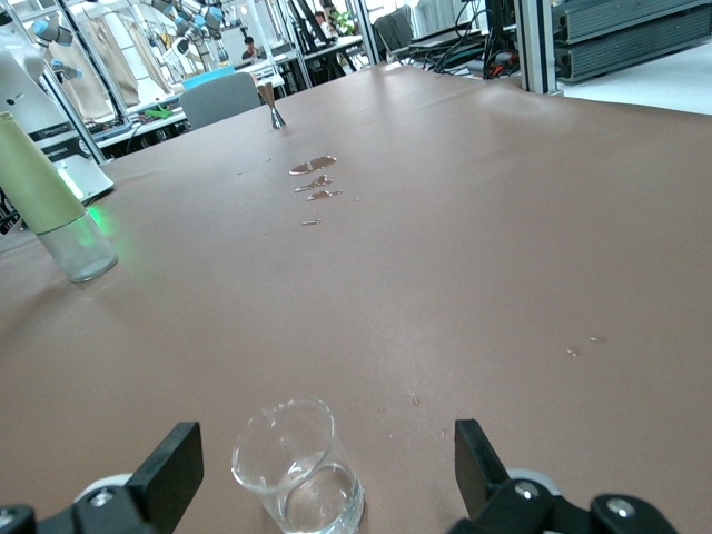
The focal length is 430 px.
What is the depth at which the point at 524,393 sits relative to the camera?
0.823 feet

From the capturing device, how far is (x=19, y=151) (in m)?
0.533

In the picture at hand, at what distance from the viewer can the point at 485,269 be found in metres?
0.364

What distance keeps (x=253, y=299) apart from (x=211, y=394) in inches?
4.81

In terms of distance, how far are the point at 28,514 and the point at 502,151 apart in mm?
580

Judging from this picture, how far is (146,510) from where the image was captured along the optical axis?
4.37 inches

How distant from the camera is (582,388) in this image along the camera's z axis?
9.51 inches

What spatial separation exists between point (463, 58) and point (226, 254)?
104.1cm

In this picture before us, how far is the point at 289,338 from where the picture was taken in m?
0.362

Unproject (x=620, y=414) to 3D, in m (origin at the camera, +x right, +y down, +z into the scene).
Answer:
(0.136, 0.076, 0.222)

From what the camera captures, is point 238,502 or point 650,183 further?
point 650,183

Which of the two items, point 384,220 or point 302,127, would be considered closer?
point 384,220

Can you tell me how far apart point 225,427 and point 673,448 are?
0.261 m

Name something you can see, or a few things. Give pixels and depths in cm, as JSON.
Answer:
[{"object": "cup", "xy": [297, 465], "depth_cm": 25.3}]

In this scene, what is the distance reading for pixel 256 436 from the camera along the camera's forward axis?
28.2cm

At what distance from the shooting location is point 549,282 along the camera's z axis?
0.326m

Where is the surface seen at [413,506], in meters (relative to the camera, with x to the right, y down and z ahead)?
(0.027, 0.119, 0.214)

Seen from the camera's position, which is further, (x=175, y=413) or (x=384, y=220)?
(x=384, y=220)
